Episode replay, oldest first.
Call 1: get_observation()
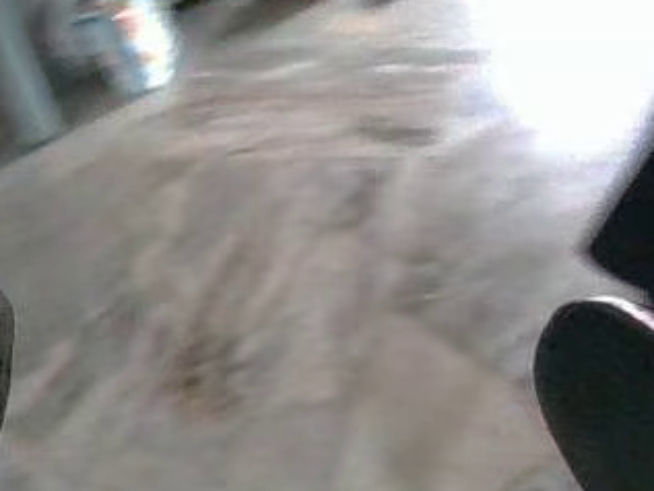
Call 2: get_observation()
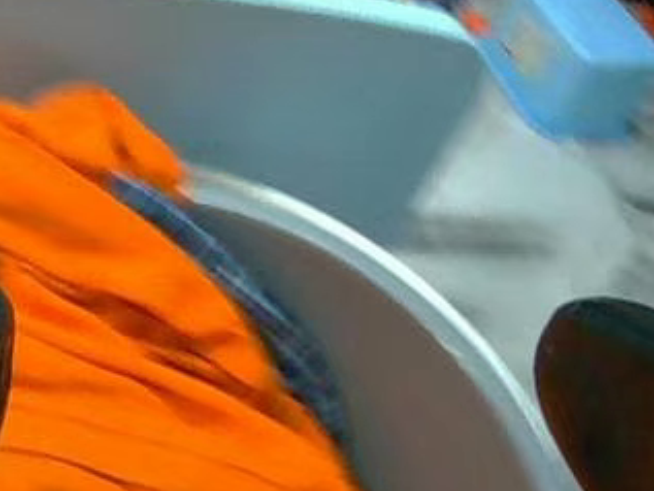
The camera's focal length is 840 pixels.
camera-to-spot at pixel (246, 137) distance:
433 millimetres
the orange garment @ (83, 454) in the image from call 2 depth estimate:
239 millimetres
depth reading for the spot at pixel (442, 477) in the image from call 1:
1047 millimetres
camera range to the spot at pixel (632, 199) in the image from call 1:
683 millimetres
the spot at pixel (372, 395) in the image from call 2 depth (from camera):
401 millimetres
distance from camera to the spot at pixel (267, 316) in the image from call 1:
1324 millimetres
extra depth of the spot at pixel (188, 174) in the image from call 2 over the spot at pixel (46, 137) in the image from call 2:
51 millimetres
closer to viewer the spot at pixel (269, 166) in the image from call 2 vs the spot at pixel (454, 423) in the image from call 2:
The spot at pixel (454, 423) in the image from call 2
